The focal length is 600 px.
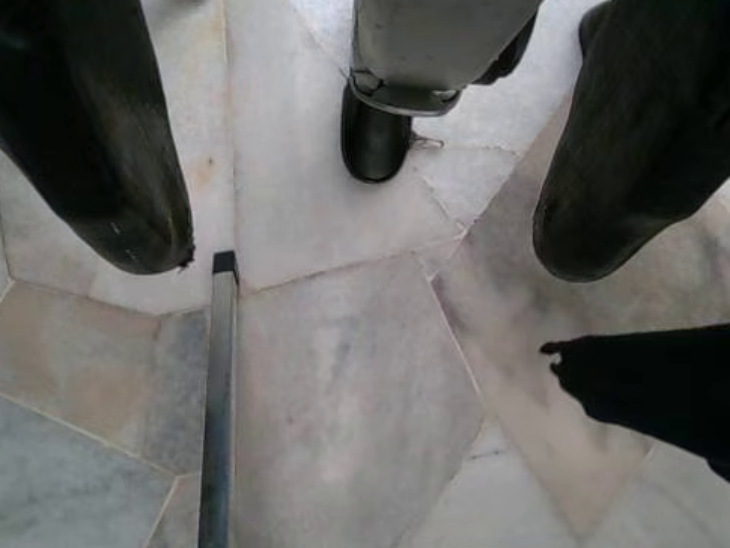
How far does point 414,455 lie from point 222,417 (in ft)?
0.922

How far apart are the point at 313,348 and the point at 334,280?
3.06 inches

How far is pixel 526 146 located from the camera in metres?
0.659

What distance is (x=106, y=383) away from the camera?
63.8 cm

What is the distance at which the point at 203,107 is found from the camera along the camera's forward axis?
0.628 metres

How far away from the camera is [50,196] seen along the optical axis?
0.079 meters

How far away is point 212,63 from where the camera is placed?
62.8 centimetres

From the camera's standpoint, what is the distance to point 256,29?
631 mm

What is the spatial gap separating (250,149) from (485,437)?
411 mm

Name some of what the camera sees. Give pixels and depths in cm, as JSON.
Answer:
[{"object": "rack foot bar", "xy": [219, 429], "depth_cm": 44.7}]

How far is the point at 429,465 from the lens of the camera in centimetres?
67.1

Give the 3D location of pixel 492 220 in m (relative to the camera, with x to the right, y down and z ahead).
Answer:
(0.140, -0.057, 0.661)

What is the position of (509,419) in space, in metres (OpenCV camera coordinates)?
(0.164, 0.166, 0.676)

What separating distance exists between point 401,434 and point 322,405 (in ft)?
0.310

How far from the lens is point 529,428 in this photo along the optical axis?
2.225ft
